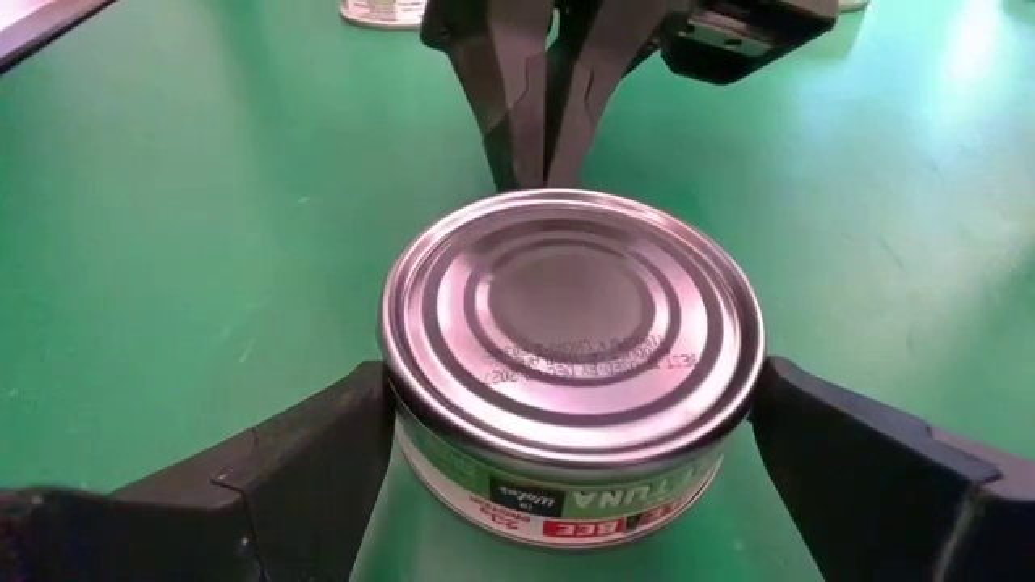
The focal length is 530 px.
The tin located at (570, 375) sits 94 mm from the camera.
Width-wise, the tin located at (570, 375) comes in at 67 mm.
